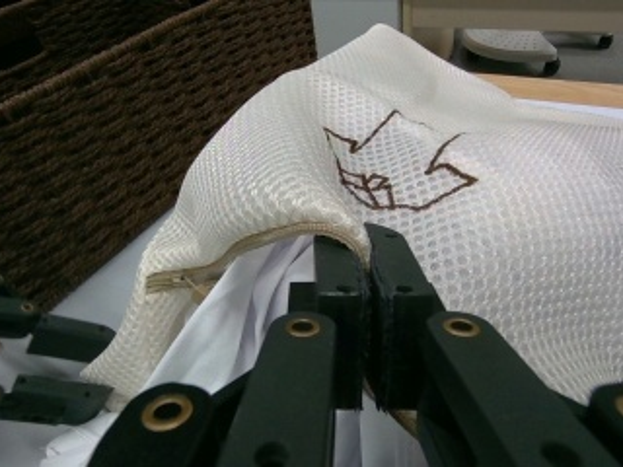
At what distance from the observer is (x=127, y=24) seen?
1.762 ft

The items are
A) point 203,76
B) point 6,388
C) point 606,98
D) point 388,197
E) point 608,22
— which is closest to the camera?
point 388,197

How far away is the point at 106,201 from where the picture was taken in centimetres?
28.8

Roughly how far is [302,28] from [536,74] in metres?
1.55

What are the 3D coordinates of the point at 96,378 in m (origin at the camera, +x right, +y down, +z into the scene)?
(-0.102, 0.069, 0.200)

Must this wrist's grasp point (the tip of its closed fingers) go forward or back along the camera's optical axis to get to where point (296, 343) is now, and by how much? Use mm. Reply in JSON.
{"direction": "back", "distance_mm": 45}

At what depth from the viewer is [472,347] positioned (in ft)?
0.21

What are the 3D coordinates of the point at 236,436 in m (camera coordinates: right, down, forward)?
(-0.009, 0.024, 0.049)

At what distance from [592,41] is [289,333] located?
217.1 cm

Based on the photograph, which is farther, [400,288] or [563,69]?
[563,69]

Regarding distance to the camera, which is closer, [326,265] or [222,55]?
[326,265]

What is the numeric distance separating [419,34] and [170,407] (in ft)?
5.54

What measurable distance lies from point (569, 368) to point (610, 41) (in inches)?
83.27

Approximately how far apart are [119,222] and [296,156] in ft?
0.69

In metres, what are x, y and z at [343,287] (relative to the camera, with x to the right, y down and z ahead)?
(0.006, 0.010, 0.082)

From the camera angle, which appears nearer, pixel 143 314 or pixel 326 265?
pixel 326 265

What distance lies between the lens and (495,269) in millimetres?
122

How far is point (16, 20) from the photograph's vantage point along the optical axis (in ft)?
1.44

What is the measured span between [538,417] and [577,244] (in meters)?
0.10

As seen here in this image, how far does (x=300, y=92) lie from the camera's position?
182 mm

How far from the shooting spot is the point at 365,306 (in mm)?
83

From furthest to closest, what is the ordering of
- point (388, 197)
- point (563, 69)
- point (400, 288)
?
point (563, 69), point (388, 197), point (400, 288)

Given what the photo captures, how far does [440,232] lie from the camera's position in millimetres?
133

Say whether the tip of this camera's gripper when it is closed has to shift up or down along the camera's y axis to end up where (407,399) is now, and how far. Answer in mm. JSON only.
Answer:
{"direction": "down", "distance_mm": 26}

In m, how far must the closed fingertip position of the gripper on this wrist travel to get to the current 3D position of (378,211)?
0.04

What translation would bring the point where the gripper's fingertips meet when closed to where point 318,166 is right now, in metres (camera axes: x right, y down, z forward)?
(-0.008, -0.029, 0.028)

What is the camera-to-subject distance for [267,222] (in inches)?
4.47
